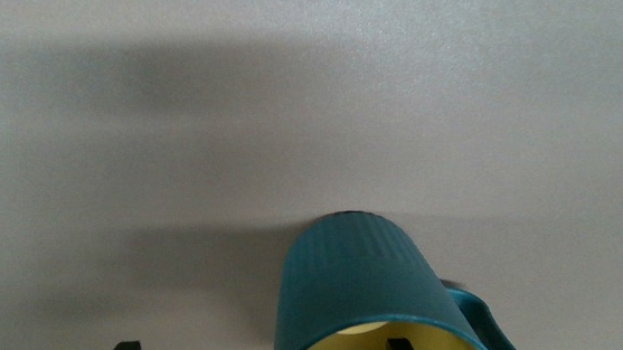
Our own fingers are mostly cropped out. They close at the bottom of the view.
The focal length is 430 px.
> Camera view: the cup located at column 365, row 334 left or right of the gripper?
right
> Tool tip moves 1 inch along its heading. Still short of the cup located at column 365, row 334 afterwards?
Yes.
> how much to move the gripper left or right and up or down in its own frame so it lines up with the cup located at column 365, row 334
Right 4.8 cm, down 2.3 cm.
